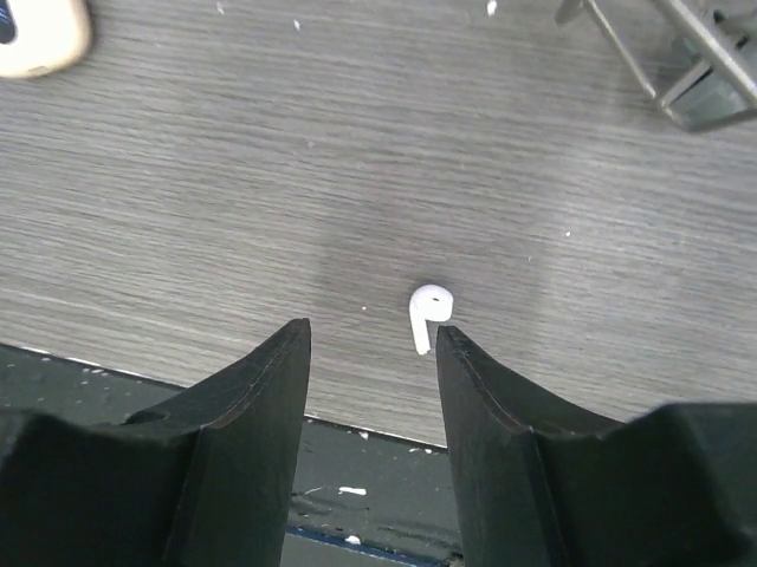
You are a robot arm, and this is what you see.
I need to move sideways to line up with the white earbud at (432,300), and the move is 24 millimetres to the right.
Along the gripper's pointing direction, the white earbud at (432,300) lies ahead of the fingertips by 35 millimetres.
